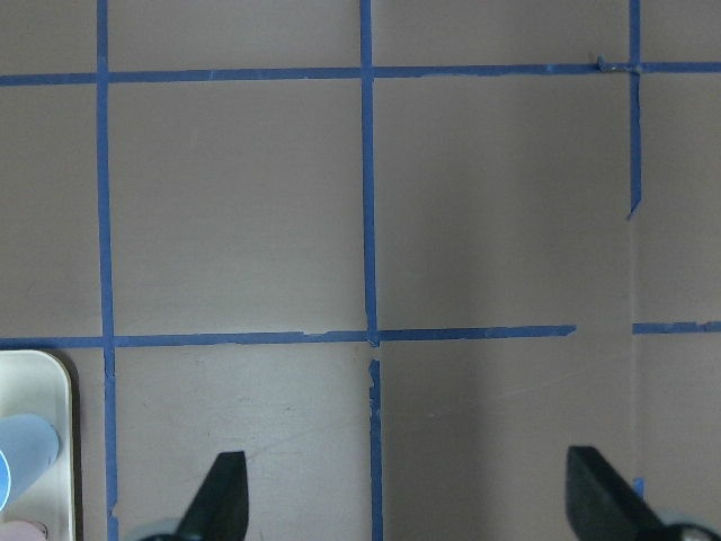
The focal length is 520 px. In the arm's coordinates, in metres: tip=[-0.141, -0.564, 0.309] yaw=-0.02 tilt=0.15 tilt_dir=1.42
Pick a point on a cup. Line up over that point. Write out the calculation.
Cup: at (28, 438)
Spot straight below the gripper: (374, 349)
Error right in the image ≈ -0.288 m
Error up in the image ≈ -0.063 m
Image right, in the arm's axes = (cos(yaw), sin(yaw)) = (cos(-0.02), sin(-0.02)) = (1.000, -0.020)
Image up, in the arm's axes = (-sin(yaw), cos(yaw)) = (0.020, 1.000)
Move = error right × image right + error up × image up = -0.288 × (1.000, -0.020) + (-0.063) × (0.020, 1.000) = (-0.289, -0.057) m
New position = tip + move = (-0.141, -0.564) + (-0.289, -0.057) = (-0.430, -0.621) m
Length of the move = √((-0.289)² + (-0.057)²) = 0.295 m
Lined up before moving (within 0.02 m)? 0.295 ≥ 0.02, so no
